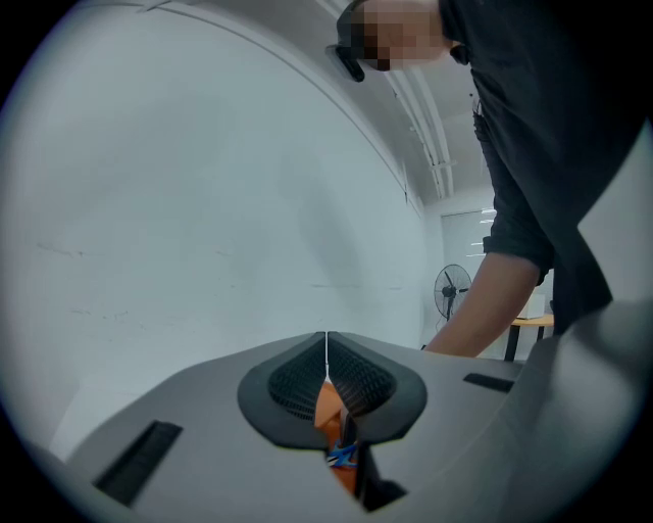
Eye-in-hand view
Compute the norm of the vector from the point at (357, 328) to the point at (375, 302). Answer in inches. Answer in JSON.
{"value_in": 9.2}
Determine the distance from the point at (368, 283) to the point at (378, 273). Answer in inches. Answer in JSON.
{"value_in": 5.3}
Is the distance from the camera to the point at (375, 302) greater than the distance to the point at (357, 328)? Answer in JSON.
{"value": true}
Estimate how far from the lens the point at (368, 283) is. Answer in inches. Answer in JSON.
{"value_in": 33.6}
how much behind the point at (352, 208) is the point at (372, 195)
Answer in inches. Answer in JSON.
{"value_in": 7.1}
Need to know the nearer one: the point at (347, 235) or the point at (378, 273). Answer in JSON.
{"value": "point at (347, 235)"}
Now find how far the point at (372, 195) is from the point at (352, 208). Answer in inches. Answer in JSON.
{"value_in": 11.6}
